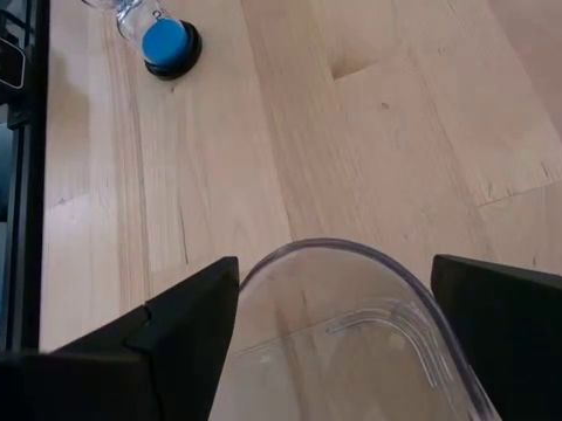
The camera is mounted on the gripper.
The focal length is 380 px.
Input: How far into the scene is the spot at column 477, row 121, counting from the camera, in inches? No need to be exact.
Output: 7
Input: How far is the spot at column 322, row 78 away from the spot at column 375, row 344, in inches? No need to be exact.
Output: 6
Input: Would you say the spot at column 251, row 74 lies more than 5 in from where the camera is? Reply YES or NO.
Output: YES.
Input: So how far away from us is the spot at column 296, row 119 in this picture, in inches? No need to be exact.
Output: 9
Input: Depth of the spot at column 198, row 227 from the viewer, in inches? No need to be exact.
Output: 9
Input: Which has the larger depth value, the spot at column 375, row 344 or the spot at column 42, row 107?
Output: spot at column 42, row 107
Input: What's the z-distance of the spot at column 322, row 78 from the camera, in inches? No need to be exact.
Output: 9
